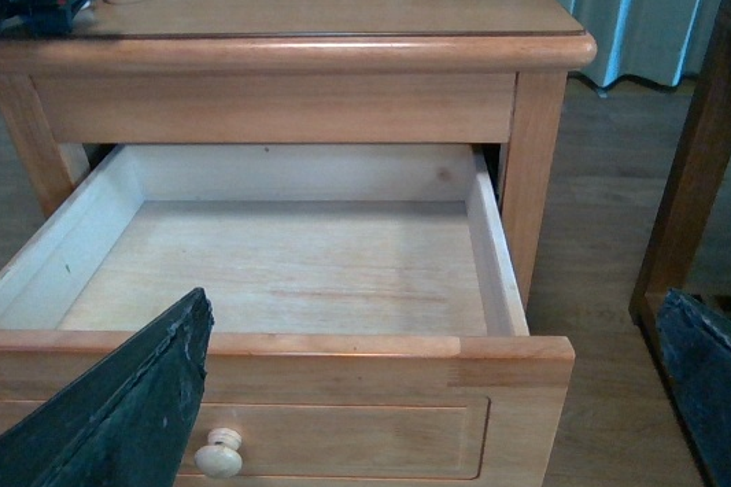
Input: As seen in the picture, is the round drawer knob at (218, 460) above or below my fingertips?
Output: below
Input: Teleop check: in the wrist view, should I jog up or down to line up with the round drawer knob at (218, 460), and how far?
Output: down by 205 mm
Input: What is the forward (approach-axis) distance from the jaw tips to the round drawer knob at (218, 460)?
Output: 99 mm
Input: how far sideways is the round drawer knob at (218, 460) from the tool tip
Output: left by 94 mm
